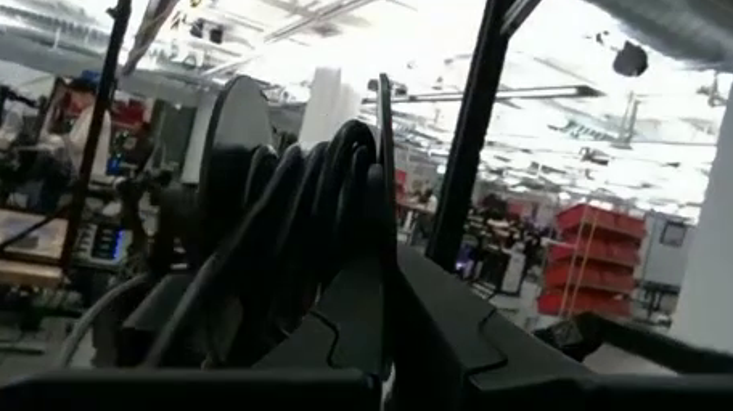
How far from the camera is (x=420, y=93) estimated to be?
217.07 inches

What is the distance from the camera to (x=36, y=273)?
1752mm

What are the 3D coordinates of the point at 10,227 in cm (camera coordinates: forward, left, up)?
(205.9, 148.0, -9.2)

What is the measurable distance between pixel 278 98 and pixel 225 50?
0.795 m

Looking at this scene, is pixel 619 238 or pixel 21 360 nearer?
pixel 21 360

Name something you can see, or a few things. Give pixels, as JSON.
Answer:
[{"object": "cords", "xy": [296, 228]}]

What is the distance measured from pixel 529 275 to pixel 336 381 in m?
5.793

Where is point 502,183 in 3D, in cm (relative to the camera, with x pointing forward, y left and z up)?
(556.9, -141.2, 23.5)

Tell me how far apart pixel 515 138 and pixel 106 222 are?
4000mm

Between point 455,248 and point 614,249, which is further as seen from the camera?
point 614,249

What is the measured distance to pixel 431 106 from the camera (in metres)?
5.508

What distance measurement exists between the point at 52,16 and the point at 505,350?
20.781 ft

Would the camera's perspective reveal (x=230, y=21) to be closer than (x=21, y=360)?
No

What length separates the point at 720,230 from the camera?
3.299 m

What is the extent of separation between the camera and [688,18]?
3.448 metres

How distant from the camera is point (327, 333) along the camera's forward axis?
0.068m

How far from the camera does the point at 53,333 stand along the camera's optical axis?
2.891m

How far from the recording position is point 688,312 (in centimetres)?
337.2
